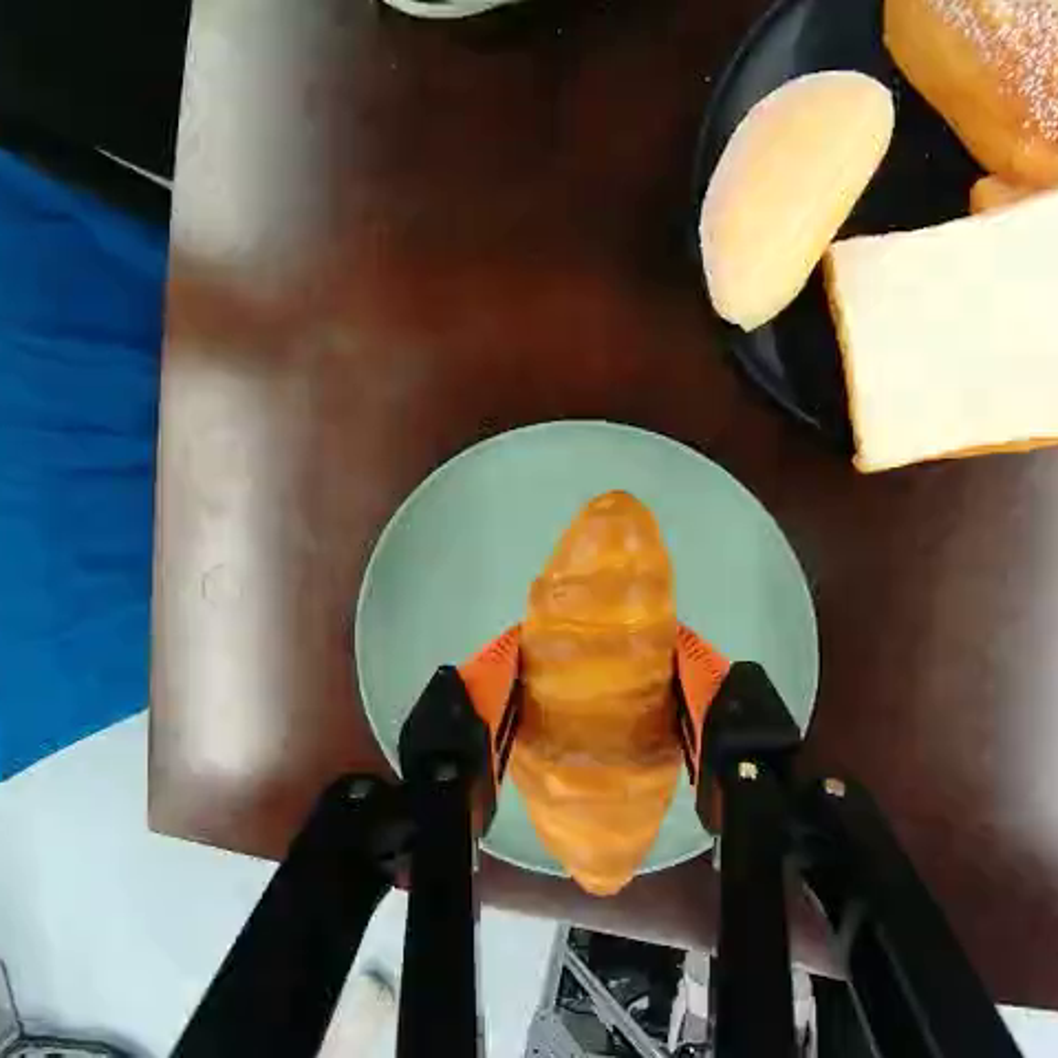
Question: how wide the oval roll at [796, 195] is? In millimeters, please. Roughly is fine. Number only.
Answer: 60

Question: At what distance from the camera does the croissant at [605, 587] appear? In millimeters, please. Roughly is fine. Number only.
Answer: 163

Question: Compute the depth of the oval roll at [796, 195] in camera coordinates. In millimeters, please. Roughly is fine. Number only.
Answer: 222

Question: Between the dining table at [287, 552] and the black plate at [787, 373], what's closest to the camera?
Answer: black plate

